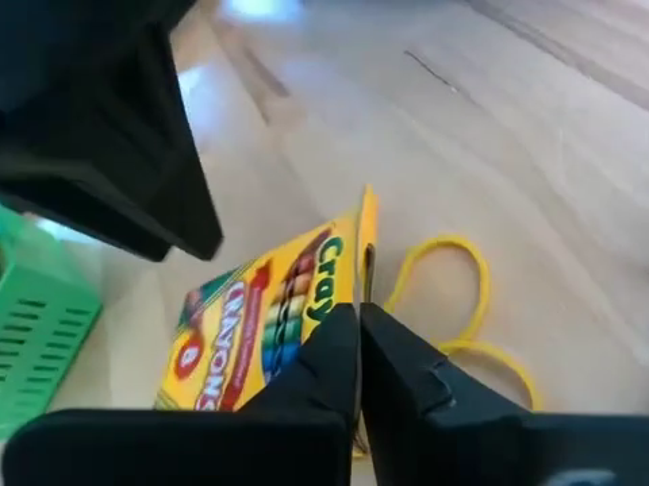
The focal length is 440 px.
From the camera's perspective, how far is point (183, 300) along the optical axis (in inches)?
8.20

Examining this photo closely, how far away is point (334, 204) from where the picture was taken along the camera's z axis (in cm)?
17.5

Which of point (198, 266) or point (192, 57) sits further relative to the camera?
point (192, 57)

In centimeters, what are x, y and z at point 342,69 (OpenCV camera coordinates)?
(0.8, -8.1, 20.4)

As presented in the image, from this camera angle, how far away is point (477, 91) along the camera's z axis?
15.5cm

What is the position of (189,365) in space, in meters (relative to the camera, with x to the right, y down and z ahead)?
(-0.049, 0.045, 0.158)

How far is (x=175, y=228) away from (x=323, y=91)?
0.365ft

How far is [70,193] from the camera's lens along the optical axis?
0.14 metres

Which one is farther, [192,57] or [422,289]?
[192,57]

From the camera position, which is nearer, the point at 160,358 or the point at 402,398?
the point at 402,398

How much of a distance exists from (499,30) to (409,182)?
6.5 centimetres

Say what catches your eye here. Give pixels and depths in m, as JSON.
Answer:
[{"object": "crayon box", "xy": [261, 324], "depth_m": 0.141}]

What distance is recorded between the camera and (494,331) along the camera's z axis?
0.401 feet

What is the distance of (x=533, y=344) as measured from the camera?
11.5 cm

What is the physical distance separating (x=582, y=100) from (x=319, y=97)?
0.11m

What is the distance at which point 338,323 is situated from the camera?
0.09m

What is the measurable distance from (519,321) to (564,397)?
2.1cm

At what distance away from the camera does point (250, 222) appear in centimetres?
20.1
